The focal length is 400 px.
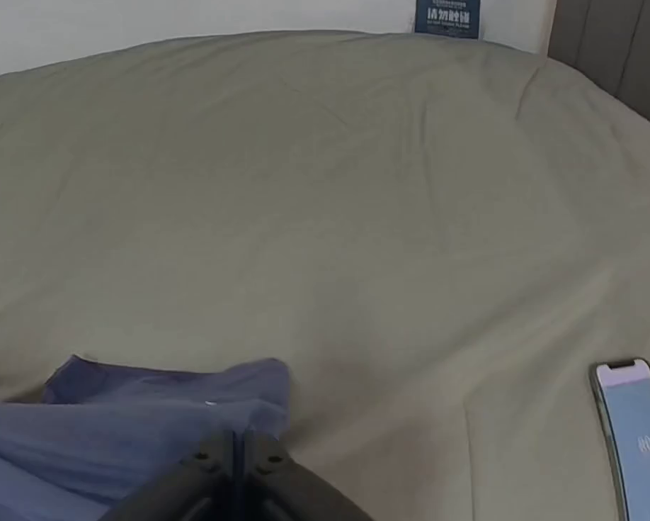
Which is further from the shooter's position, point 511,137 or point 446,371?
point 511,137

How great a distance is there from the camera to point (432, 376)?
27.5 centimetres

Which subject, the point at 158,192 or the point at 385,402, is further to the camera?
the point at 158,192

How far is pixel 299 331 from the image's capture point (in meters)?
0.294

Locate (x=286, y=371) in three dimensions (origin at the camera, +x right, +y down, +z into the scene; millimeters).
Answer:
(-25, 77, 270)

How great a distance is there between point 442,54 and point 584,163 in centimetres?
41.0

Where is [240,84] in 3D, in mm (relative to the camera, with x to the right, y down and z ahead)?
(-127, -282, 594)

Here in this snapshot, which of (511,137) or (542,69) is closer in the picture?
(511,137)

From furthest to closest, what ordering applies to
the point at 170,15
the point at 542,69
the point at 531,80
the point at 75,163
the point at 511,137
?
the point at 170,15, the point at 542,69, the point at 531,80, the point at 511,137, the point at 75,163

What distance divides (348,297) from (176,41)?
803 mm

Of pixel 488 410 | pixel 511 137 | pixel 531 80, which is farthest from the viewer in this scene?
pixel 531 80

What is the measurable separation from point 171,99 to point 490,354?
550mm

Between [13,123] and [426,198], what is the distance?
67.4 cm

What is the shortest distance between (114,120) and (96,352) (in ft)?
1.308

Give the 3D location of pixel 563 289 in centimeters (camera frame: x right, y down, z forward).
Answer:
(21.9, 2.5, 33.0)

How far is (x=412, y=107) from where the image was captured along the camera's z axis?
21.47 inches

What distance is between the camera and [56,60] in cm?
86.9

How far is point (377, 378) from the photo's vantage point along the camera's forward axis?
10.73 inches

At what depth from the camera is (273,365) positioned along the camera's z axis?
273 millimetres

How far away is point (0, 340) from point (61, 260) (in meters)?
0.098

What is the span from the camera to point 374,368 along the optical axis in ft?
0.909

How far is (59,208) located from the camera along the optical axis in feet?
1.225

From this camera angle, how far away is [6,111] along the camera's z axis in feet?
1.875
